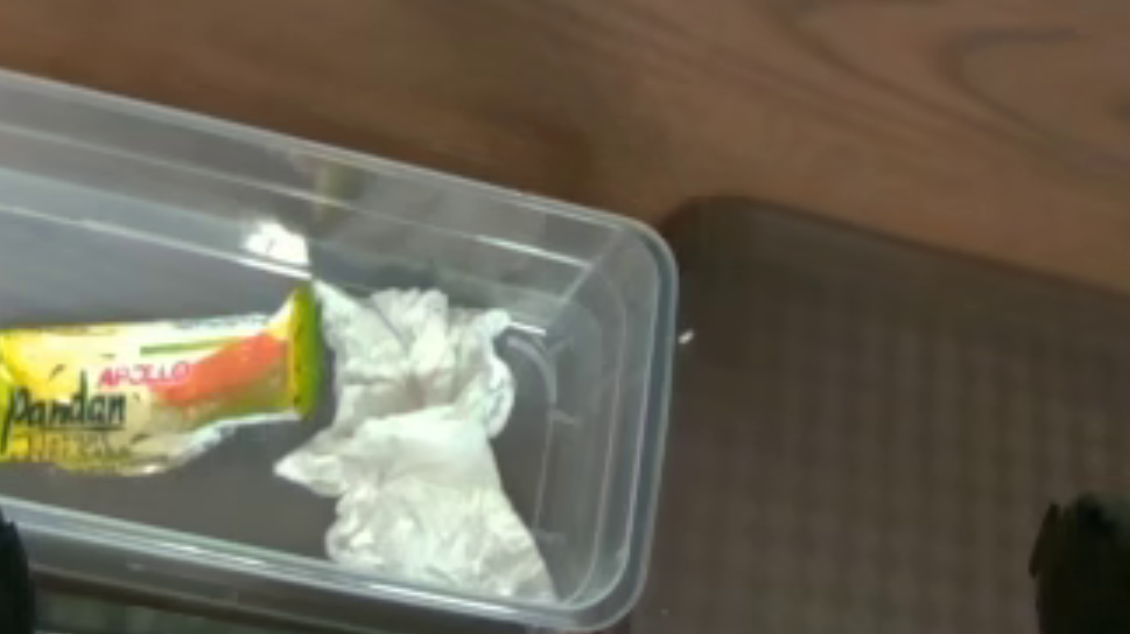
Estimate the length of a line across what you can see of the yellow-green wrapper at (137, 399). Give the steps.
True size ≈ 5.3 cm
Edge pixels: (128, 324), (147, 470)
Apparent size = √((147 - 128)² + (470 - 324)²) = 147 px
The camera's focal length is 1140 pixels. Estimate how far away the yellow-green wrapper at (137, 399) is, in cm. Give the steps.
Distance = focal length · true size / apparent size = 1140 · 5.3 / 147 = 41.1 cm
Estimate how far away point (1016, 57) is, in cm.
59.8
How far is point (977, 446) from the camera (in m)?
0.488
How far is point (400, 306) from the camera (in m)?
0.435
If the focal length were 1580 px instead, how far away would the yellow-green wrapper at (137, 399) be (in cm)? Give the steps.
Distance = focal length · true size / apparent size = 1580 · 5.3 / 147 = 57.0 cm
